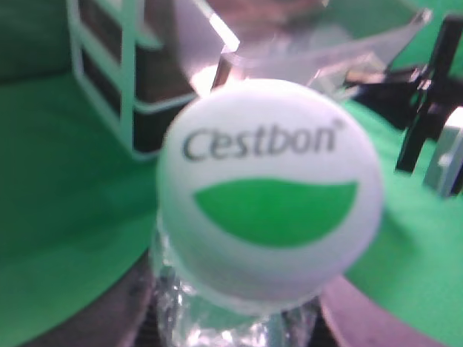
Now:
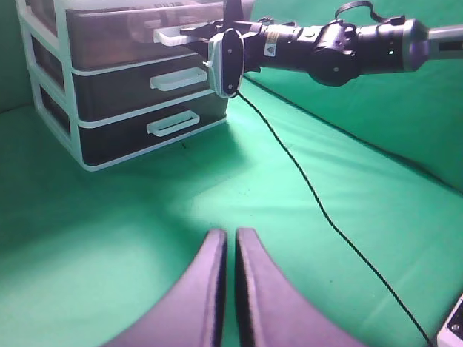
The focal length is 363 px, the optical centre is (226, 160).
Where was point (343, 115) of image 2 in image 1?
hidden
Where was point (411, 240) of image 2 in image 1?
out of view
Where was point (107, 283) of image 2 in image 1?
hidden
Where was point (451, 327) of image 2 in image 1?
out of view
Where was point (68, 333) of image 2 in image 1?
out of view
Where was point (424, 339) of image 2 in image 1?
out of view
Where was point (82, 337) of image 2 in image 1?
out of view
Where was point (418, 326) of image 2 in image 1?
out of view
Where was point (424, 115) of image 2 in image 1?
out of view
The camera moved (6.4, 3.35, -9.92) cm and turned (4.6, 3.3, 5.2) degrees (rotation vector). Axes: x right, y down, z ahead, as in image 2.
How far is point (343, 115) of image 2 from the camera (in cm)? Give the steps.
Match in image 1: hidden, so can't triangulate
Depth by eye ≈ 85.4 cm
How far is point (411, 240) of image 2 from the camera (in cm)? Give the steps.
Match in image 1: out of view, so can't triangulate
Depth by eye ≈ 64.4 cm
